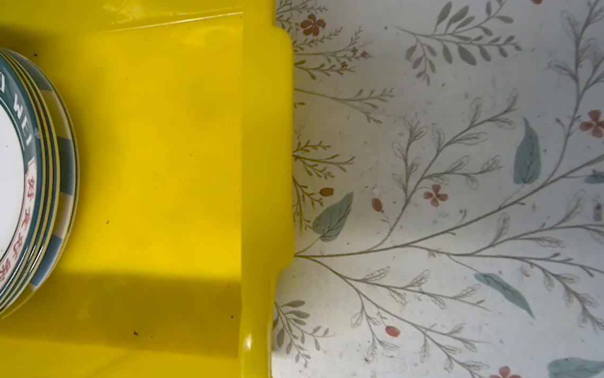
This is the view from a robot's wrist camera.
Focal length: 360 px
- the point at <155, 294> camera depth: 23 cm
- lens-to-point at <541, 38> distance: 24 cm
- Euclidean the point at <492, 346>–the point at <139, 298>: 22 cm
